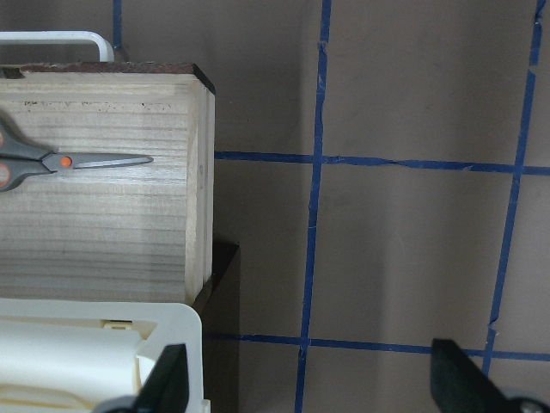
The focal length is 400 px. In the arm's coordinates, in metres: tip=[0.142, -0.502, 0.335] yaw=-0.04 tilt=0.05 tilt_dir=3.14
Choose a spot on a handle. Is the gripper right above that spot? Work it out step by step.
Handle: at (14, 169)
Spot straight below the gripper: (301, 222)
Error right in the image ≈ -0.274 m
Error up in the image ≈ 0.072 m
Image right, in the arm's axes = (cos(yaw), sin(yaw)) = (cos(-0.04), sin(-0.04)) = (0.999, -0.040)
Image up, in the arm's axes = (-sin(yaw), cos(yaw)) = (0.040, 0.999)
Move = error right × image right + error up × image up = -0.274 × (0.999, -0.040) + 0.072 × (0.040, 0.999) = (-0.271, 0.083) m
Target = tip + move = (0.142, -0.502) + (-0.271, 0.083) = (-0.129, -0.419) m
Length of the move = √((-0.271)² + 0.083²) = 0.283 m
Lined up (within 0.02 m)? 0.283 ≥ 0.02, so no
